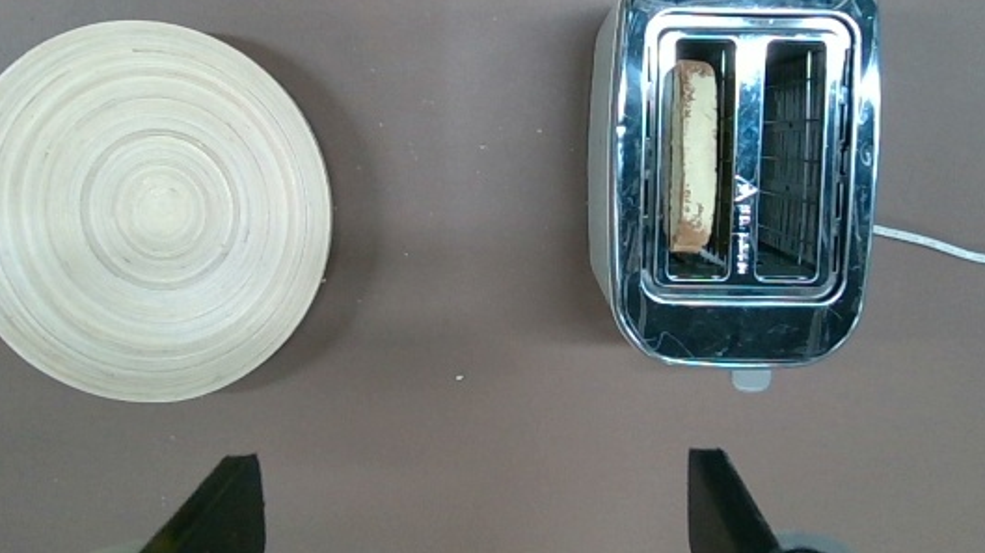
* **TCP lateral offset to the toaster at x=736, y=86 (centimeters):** right: 13.5
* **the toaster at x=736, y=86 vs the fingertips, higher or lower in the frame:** higher
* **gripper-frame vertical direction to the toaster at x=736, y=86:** up
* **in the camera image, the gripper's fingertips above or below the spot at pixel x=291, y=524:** above
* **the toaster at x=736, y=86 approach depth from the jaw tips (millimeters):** 259
